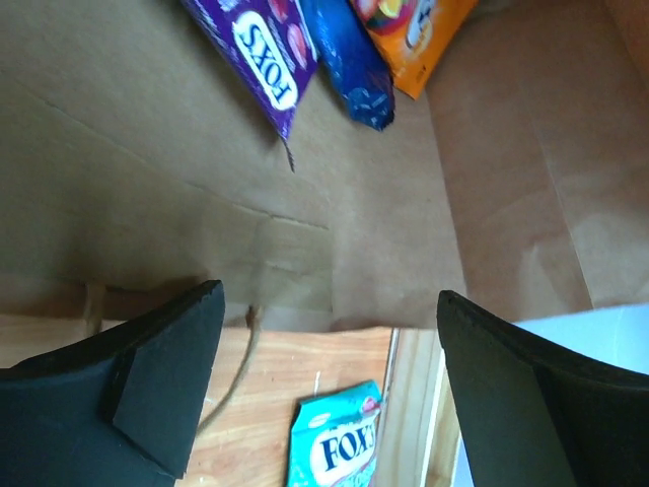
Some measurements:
### A tight bounding box around the purple packet at (262, 36) must grow to also include the orange-red packet at (411, 30). Which side edge has to be pushed outward, the left or right one?
Right

### If the rule is 'grab the teal packet at (335, 426) unless it is closer to the camera than the purple packet at (262, 36)', should the teal packet at (335, 426) be grabbed?
Yes

### To slide the orange-red packet at (411, 30) away from the purple packet at (262, 36), which way should I push it, left or right, from the camera's view?
Right

